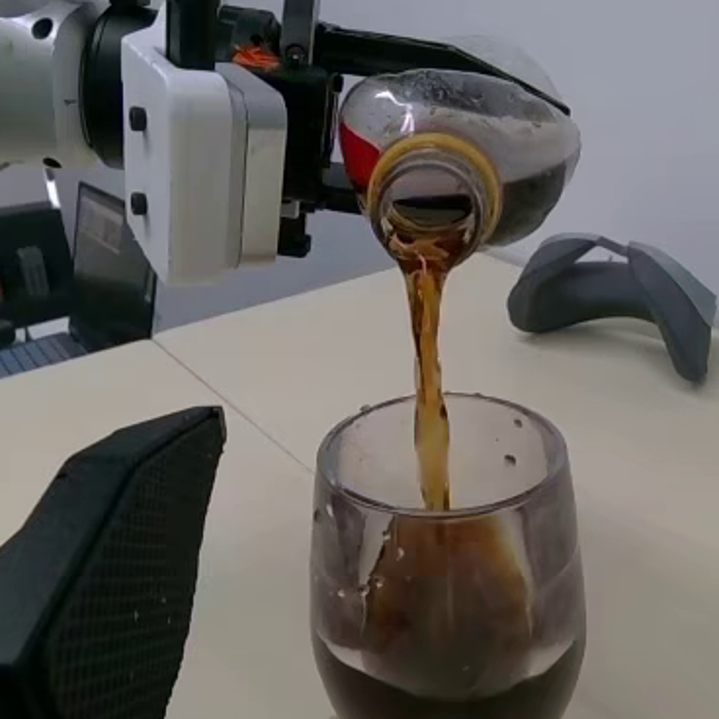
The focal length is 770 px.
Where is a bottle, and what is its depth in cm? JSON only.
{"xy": [465, 153], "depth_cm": 16.4}
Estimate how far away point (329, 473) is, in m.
0.203
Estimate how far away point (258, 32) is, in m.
0.207
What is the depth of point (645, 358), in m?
0.606
